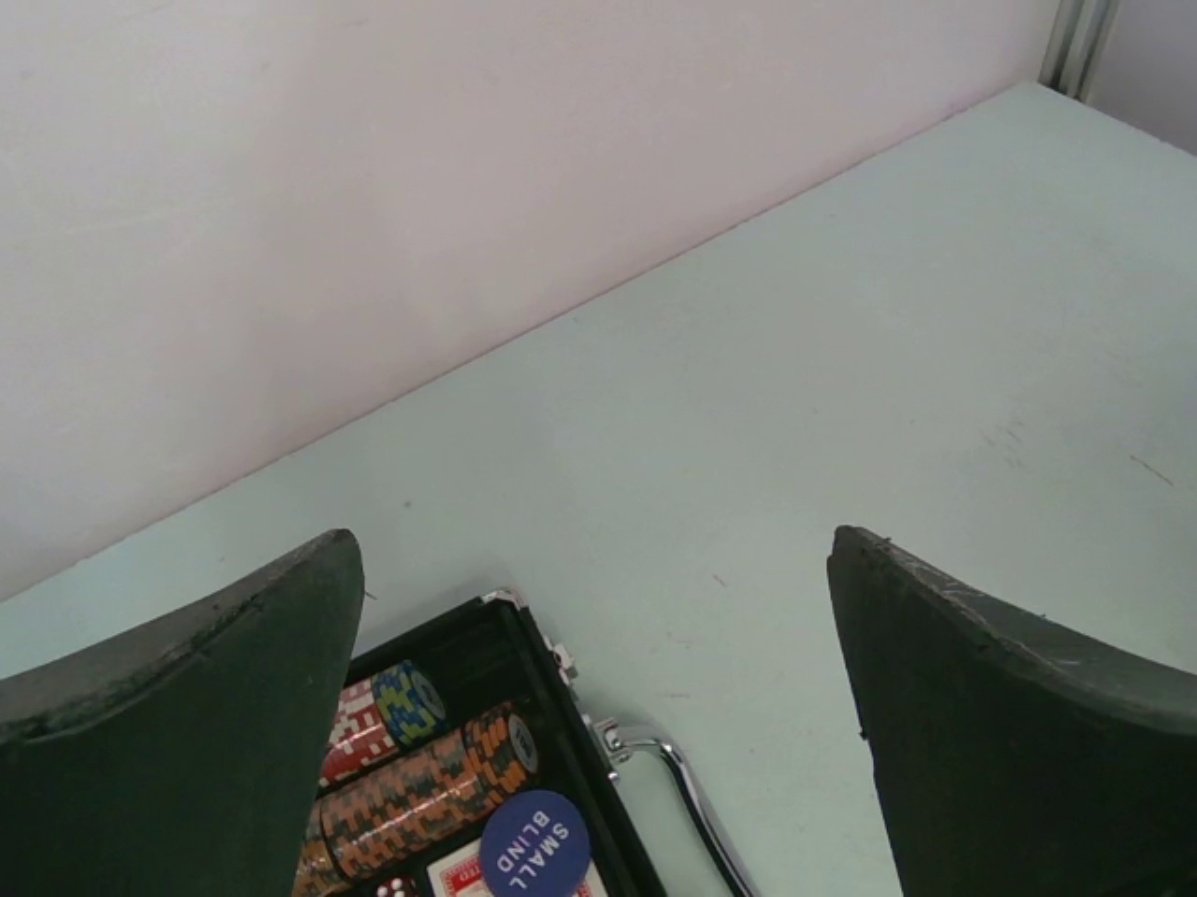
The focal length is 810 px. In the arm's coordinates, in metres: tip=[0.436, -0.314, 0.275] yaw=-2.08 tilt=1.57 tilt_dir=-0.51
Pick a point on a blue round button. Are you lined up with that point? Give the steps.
Blue round button: at (535, 854)
Going straight down, the gripper lands at: (691, 867)
Error right in the picture ≈ -0.064 m
Error up in the picture ≈ 0.001 m
Picture right, in the arm's axes = (cos(yaw), sin(yaw)) = (cos(-2.08), sin(-2.08)) = (-0.487, -0.873)
Picture up, in the arm's axes = (-sin(yaw), cos(yaw)) = (0.873, -0.487)
Move = error right × picture right + error up × picture up = -0.064 × (-0.487, -0.873) + 0.001 × (0.873, -0.487) = (0.032, 0.055) m
Target = tip + move = (0.436, -0.314) + (0.032, 0.055) = (0.468, -0.259) m
Length of the move = √(0.032² + 0.055²) = 0.064 m
Lined up (within 0.02 m)? 0.064 ≥ 0.02, so no
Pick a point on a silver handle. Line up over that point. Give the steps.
Silver handle: at (623, 739)
Going straight down, the gripper lands at: (691, 867)
Error right in the picture ≈ -0.028 m
Error up in the picture ≈ 0.054 m
Picture right, in the arm's axes = (cos(yaw), sin(yaw)) = (cos(-2.08), sin(-2.08)) = (-0.487, -0.873)
Picture up, in the arm's axes = (-sin(yaw), cos(yaw)) = (0.873, -0.487)
Move = error right × picture right + error up × picture up = -0.028 × (-0.487, -0.873) + 0.054 × (0.873, -0.487) = (0.061, -0.002) m
Target = tip + move = (0.436, -0.314) + (0.061, -0.002) = (0.497, -0.316) m
Length of the move = √(0.061² + (-0.002)²) = 0.061 m
Already lined up (within 0.02 m)? 0.061 ≥ 0.02, so no
